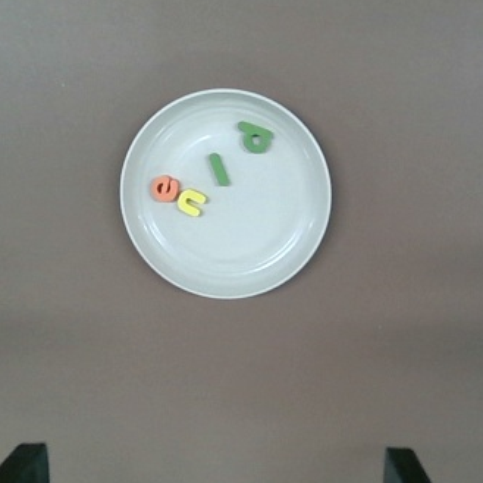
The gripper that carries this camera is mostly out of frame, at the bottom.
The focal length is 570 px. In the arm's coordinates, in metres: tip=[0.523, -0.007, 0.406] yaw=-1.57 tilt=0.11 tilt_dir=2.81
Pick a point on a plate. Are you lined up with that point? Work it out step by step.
Plate: pixel (257, 229)
Spot straight below the gripper: (258, 224)
Gap right in the picture ≈ -0.001 m
Gap up in the picture ≈ -0.005 m
Picture right, in the arm's axes = (cos(yaw), sin(yaw)) = (cos(-1.57), sin(-1.57)) = (0.001, -1.000)
Picture up, in the arm's axes = (-sin(yaw), cos(yaw)) = (1.000, 0.001)
Move = gap right · picture right + gap up · picture up = -0.001 · (0.001, -1.000) + (-0.005) · (1.000, 0.001) = (-0.005, 0.001) m
Target = tip + move = (0.523, -0.007) + (-0.005, 0.001) = (0.518, -0.006) m
Length of the move = √((-0.005)² + 0.001²) = 0.005 m
Lined up (within 0.02 m)? 0.005 < 0.02, so yes
